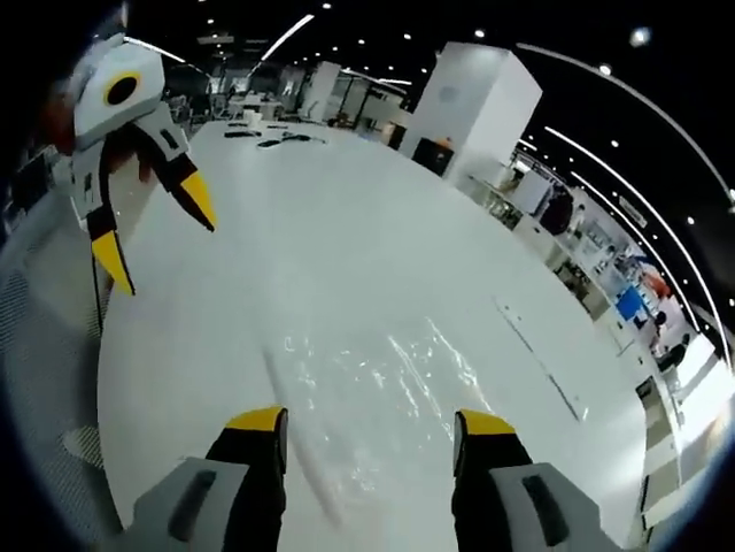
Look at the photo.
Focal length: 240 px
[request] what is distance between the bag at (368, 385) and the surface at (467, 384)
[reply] Just about 129 millimeters.
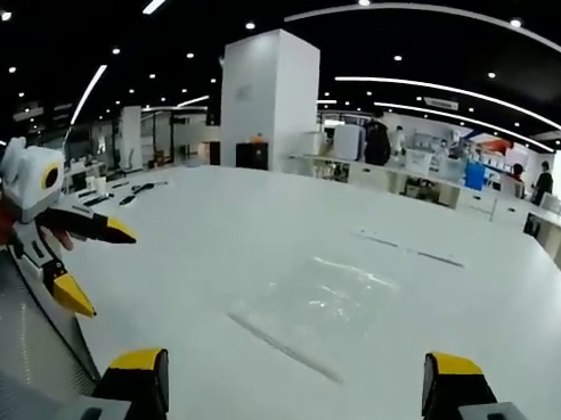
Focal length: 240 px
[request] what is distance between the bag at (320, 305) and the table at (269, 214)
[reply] Just about 418 millimeters.
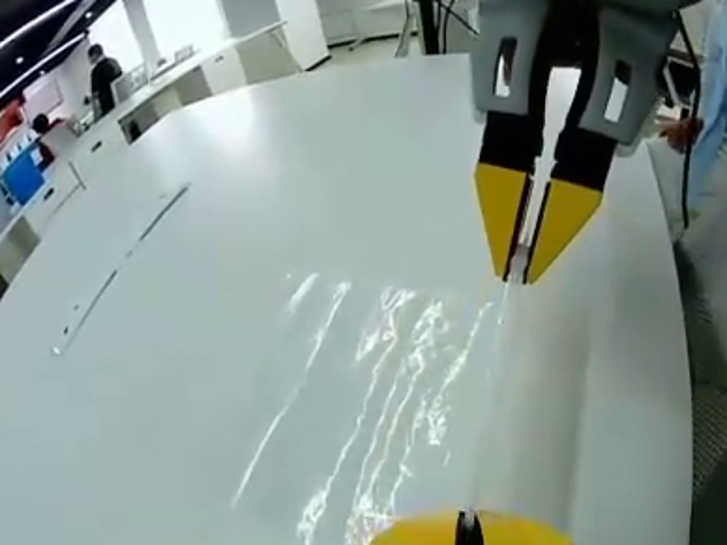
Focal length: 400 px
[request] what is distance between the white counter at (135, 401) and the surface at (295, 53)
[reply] Just about 4453 millimeters.
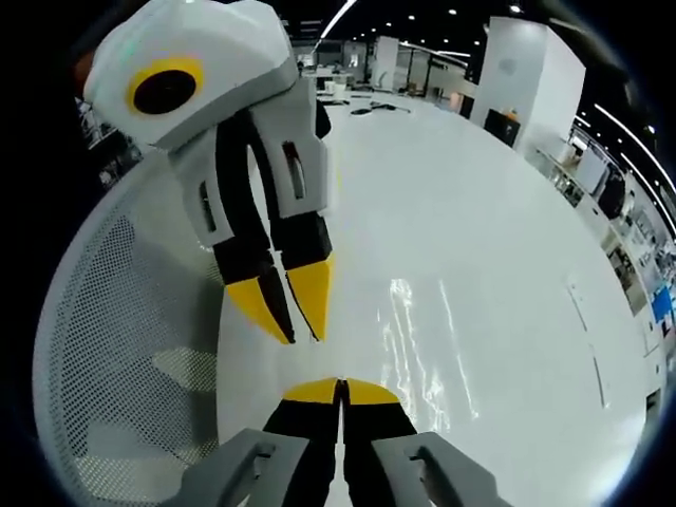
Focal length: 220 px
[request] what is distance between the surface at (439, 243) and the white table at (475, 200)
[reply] Just about 199 millimeters.
